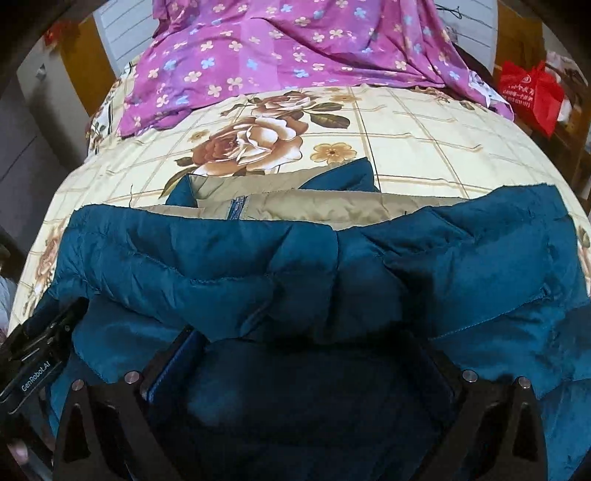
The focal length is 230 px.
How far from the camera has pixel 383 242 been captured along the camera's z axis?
0.338ft

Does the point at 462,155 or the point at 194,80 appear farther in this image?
the point at 194,80

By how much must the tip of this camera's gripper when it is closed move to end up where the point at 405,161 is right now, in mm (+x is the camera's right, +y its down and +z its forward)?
(124, -154, 96)

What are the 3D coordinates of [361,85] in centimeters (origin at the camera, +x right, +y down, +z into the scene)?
(14.5, -40.2, 38.8)

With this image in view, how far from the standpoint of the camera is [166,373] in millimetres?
64

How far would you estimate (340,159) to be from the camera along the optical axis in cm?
23.7

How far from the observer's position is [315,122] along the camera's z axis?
0.964ft

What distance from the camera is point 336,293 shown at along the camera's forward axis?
0.319 feet

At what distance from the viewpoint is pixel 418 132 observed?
25.9 centimetres

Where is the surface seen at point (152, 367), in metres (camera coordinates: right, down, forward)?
(-0.053, 0.038, 0.064)

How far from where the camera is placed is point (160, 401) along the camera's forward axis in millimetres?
55

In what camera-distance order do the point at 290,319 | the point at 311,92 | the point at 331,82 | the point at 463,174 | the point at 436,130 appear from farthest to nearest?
1. the point at 331,82
2. the point at 311,92
3. the point at 436,130
4. the point at 463,174
5. the point at 290,319

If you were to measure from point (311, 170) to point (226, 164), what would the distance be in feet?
0.390

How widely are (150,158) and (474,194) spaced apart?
1.676 feet

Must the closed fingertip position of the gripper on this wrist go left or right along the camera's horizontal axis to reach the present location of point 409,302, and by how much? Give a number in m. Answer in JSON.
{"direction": "right", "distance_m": 0.051}

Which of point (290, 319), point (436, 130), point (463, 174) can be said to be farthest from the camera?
point (436, 130)

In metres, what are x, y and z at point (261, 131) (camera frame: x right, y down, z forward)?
(-0.054, -0.196, 0.298)

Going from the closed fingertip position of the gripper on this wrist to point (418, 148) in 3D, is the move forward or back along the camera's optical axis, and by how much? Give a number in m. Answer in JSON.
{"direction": "forward", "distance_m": 0.109}

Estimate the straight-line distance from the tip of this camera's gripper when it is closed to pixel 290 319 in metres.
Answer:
0.038

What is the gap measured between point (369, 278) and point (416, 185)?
0.539 ft

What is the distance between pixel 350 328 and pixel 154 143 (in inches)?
20.33

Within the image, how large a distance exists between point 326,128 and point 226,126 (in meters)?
0.177

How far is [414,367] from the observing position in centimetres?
7.6

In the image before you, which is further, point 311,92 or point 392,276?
point 311,92

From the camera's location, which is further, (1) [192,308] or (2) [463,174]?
(2) [463,174]

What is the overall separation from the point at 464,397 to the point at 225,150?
0.344 m

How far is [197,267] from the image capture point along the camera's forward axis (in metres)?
0.101
